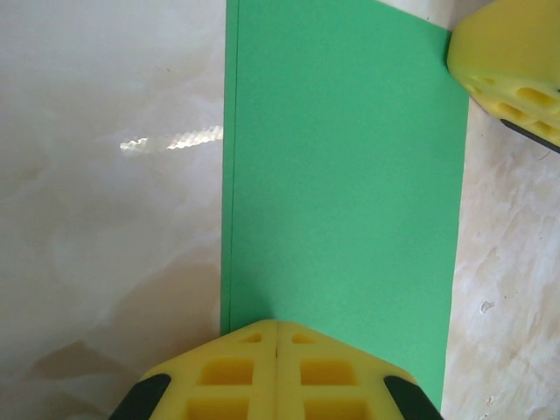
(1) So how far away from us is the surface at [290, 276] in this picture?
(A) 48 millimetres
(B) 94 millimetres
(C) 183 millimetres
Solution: B
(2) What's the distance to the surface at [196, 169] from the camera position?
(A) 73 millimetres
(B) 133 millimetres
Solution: A
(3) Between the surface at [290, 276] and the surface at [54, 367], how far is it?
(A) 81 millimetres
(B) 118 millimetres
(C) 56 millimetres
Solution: C
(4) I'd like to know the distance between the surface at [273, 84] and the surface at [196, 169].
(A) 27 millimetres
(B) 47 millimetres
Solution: A
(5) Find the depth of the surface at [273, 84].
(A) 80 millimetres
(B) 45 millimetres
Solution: A
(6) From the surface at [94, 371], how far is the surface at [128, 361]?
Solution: 7 millimetres.
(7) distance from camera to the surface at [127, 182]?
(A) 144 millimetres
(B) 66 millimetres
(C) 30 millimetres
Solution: B
